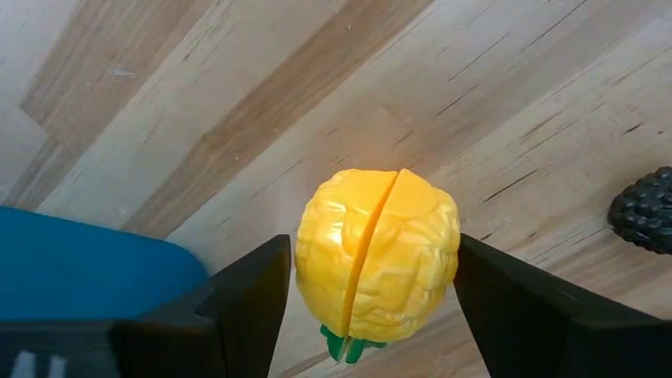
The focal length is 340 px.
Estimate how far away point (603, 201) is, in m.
0.118
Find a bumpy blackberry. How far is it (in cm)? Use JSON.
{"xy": [641, 211], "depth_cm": 10.3}
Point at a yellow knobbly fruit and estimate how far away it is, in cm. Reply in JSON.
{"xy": [379, 243], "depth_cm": 8.4}
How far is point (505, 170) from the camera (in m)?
0.118
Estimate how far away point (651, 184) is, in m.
0.105
